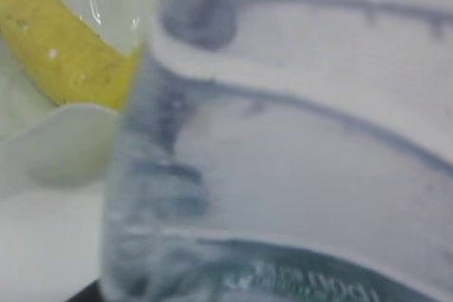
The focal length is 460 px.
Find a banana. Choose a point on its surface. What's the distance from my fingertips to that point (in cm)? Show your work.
Where the fingertips would meet: pixel (296, 261), depth ~ 12.0 cm
Banana: pixel (73, 65), depth ~ 22.5 cm
Ahead = object depth - fingertip depth = 22.5 - 12.0 = 10.5 cm
Right of the fingertips ~ -10.6 cm
Down from the fingertips ~ -6.7 cm
Total distance = sqrt(ahead**2 + right**2 + down**2) = sqrt(10.5**2 + (-10.6)**2 + (-6.7)**2) = 16.4 cm
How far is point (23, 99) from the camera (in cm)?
24.8
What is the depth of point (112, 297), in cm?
8.5
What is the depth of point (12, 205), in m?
0.20
